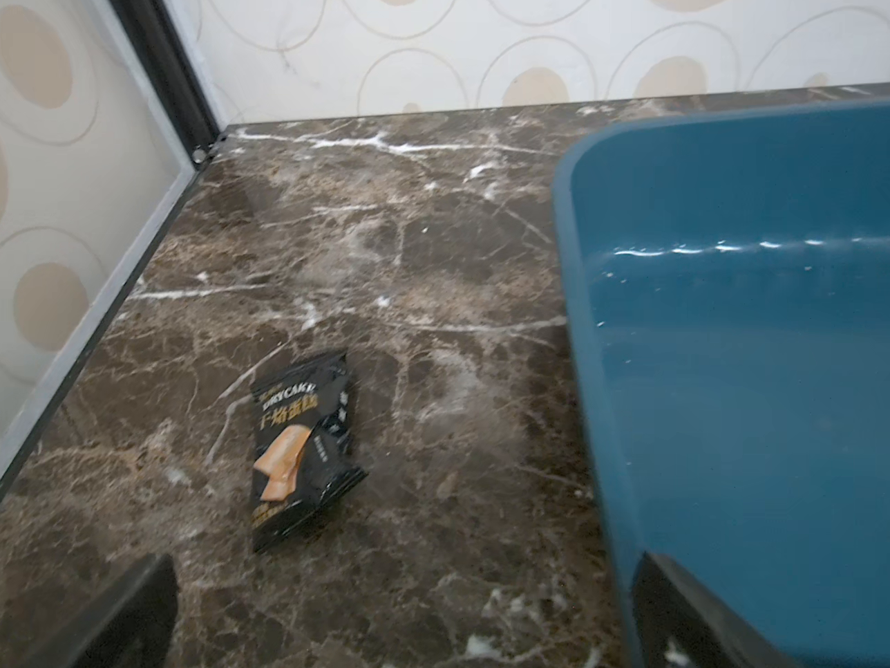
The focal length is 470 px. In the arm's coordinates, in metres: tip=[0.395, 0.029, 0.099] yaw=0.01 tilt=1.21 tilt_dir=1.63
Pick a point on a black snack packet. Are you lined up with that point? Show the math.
Black snack packet: pixel (302, 447)
Spot straight below the gripper: (439, 653)
Offset right in the picture ≈ -0.053 m
Offset up in the picture ≈ 0.066 m
Picture right, in the arm's axes = (cos(yaw), sin(yaw)) = (cos(0.01), sin(0.01)) = (1.000, 0.010)
Picture up, in the arm's axes = (-sin(yaw), cos(yaw)) = (-0.010, 1.000)
Move = offset right · picture right + offset up · picture up = -0.053 · (1.000, 0.010) + 0.066 · (-0.010, 1.000) = (-0.054, 0.065) m
New position = tip + move = (0.395, 0.029) + (-0.054, 0.065) = (0.341, 0.094) m
Distance to move = √((-0.054)² + 0.065²) = 0.085 m
Lined up (within 0.02 m)? 0.085 ≥ 0.02, so no
